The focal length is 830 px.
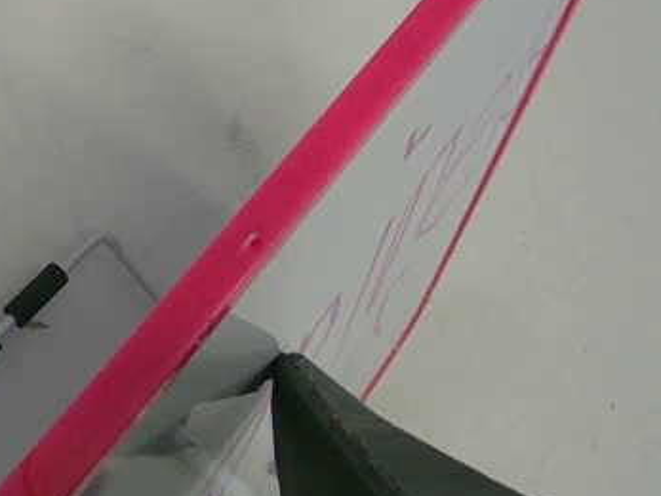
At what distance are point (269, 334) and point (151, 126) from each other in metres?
0.226

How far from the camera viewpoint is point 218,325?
4.33 inches

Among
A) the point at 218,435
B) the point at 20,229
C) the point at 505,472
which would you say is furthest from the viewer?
the point at 505,472

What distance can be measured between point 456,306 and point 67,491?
398 mm

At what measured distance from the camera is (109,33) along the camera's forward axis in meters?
0.331

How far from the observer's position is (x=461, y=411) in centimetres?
47.2

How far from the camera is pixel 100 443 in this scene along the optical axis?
8.8cm

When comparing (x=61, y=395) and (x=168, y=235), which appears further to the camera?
(x=168, y=235)

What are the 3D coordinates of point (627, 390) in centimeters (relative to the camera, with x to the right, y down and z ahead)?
(18.5, 9.2, 58.1)

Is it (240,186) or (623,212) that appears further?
(623,212)

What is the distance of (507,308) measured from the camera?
0.501 m

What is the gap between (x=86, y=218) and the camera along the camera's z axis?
320 millimetres

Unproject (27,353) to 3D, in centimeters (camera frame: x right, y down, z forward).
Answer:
(-11.5, 4.0, 30.0)

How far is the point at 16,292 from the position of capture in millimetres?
298

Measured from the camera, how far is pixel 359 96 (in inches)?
4.44

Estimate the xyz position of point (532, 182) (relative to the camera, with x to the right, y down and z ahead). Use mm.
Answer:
(113, -38, 522)

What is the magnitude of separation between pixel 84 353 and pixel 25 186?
71 millimetres

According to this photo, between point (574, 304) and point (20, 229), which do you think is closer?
point (20, 229)

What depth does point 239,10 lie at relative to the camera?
37.8 cm

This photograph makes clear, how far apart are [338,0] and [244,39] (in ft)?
0.210

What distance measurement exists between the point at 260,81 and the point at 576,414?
297mm

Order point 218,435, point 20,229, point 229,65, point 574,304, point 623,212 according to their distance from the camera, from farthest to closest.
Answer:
point 623,212 > point 574,304 > point 229,65 > point 20,229 > point 218,435
